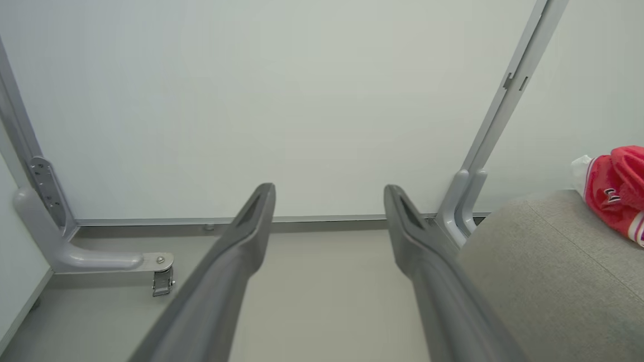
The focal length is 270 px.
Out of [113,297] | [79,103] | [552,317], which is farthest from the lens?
[113,297]

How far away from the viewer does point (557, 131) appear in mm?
745

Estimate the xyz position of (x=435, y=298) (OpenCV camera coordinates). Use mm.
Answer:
(28, 29, 67)

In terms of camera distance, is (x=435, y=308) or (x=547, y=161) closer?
(x=435, y=308)

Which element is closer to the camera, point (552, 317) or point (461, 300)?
point (461, 300)

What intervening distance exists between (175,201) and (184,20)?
0.38m

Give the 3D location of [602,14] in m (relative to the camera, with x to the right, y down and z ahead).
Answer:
(0.644, -0.383, 0.575)

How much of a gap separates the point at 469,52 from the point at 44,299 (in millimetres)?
1017

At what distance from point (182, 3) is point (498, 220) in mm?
667

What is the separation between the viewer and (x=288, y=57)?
0.50 m

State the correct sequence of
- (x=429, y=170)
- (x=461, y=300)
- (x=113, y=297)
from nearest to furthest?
(x=461, y=300)
(x=113, y=297)
(x=429, y=170)

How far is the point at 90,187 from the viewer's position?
0.56 m

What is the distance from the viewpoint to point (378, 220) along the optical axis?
0.88 m

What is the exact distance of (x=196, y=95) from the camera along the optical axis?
503 millimetres

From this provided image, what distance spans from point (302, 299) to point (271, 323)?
0.281 feet

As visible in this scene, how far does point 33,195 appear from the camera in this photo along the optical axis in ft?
1.36

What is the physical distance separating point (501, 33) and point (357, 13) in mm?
326

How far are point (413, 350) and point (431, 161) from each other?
0.44 m

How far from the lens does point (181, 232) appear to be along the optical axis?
0.72 meters

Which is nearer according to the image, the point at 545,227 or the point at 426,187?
the point at 545,227

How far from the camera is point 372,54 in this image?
53.0 centimetres

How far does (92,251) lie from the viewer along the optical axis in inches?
20.16

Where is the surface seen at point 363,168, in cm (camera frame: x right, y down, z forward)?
(10.4, -3.0, 68.1)
